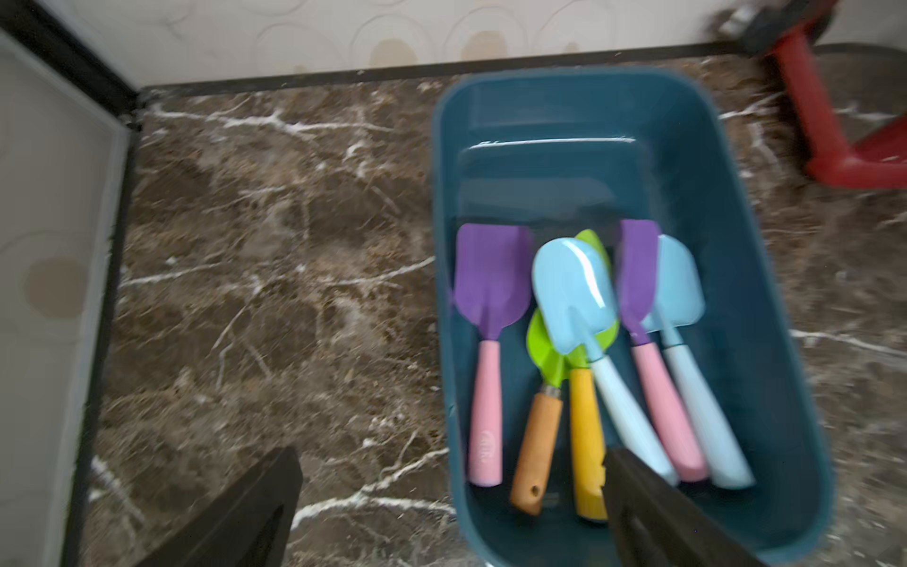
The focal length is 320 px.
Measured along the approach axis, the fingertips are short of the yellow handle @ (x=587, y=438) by 107 millimeters.
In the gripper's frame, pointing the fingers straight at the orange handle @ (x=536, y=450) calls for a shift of 69 millimeters right and 136 millimeters down.
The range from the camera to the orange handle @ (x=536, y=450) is 251 millimeters.
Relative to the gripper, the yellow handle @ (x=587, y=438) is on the right.
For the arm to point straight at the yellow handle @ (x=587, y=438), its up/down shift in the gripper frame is 124 millimeters down.
